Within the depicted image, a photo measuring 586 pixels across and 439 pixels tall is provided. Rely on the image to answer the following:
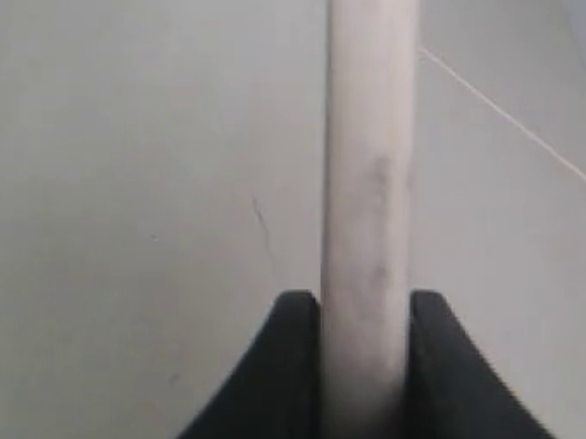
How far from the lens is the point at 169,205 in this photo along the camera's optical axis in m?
0.371

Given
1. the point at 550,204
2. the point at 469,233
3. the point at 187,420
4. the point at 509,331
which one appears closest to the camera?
the point at 187,420

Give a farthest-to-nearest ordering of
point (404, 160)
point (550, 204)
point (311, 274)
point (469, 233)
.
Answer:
point (550, 204)
point (469, 233)
point (311, 274)
point (404, 160)

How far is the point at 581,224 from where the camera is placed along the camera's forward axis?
0.663 metres

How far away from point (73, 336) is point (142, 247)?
0.057m

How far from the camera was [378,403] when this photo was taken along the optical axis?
0.315 feet

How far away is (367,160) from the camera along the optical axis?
0.288 ft

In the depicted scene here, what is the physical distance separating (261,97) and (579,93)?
0.578 metres

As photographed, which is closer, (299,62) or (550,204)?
(299,62)

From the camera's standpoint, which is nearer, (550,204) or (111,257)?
(111,257)

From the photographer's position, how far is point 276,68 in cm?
52.0

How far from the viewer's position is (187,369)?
31.7cm

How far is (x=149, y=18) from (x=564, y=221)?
1.172 ft

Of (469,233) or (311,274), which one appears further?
(469,233)

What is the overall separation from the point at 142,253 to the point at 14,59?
0.353ft

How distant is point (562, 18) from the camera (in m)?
1.184

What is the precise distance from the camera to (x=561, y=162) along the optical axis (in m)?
0.734

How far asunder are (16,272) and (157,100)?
0.469 ft

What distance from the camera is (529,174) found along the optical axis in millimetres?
667

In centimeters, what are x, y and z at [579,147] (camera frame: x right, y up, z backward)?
(27.7, 6.9, -80.2)

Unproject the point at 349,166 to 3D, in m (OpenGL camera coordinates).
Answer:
(0.006, 0.006, -0.089)

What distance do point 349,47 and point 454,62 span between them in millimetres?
681

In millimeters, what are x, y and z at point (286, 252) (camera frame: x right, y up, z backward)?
(-3, -15, -401)
